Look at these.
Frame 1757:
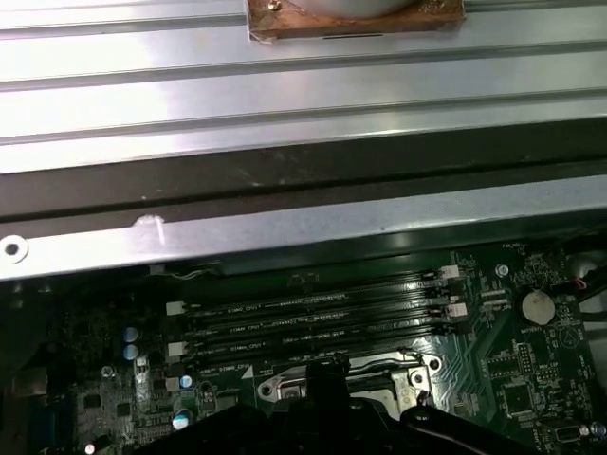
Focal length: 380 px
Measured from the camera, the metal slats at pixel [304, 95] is 25.8 centimeters away.
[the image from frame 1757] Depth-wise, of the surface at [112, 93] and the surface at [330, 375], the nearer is the surface at [330, 375].
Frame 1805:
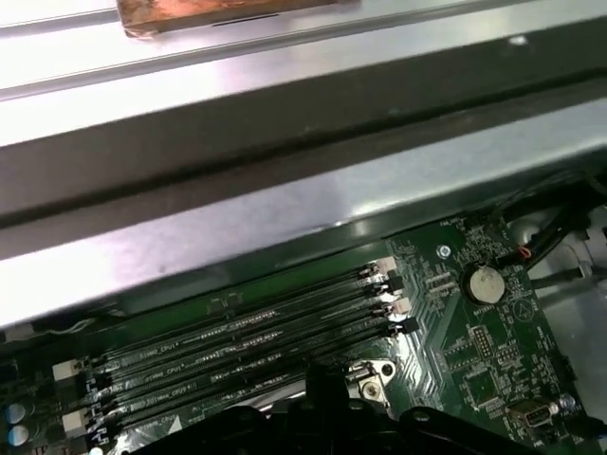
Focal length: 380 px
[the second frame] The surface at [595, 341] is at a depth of 22.2 centimeters.
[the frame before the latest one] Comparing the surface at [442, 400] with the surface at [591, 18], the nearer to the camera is the surface at [442, 400].
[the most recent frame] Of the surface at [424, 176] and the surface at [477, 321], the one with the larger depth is the surface at [477, 321].
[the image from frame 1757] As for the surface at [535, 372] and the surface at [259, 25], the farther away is the surface at [259, 25].
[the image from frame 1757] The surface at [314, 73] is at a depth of 26.5 centimeters.
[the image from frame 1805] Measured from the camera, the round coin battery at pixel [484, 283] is 20.0 centimeters away.
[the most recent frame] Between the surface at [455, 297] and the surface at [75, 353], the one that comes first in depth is the surface at [75, 353].
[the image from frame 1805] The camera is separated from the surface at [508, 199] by 22.6 centimeters.
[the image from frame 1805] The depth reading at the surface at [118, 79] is 22.3 centimeters.
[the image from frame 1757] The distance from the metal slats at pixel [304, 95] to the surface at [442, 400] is 21.0 centimeters.
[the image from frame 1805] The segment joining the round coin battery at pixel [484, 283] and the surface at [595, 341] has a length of 9.0 centimeters.
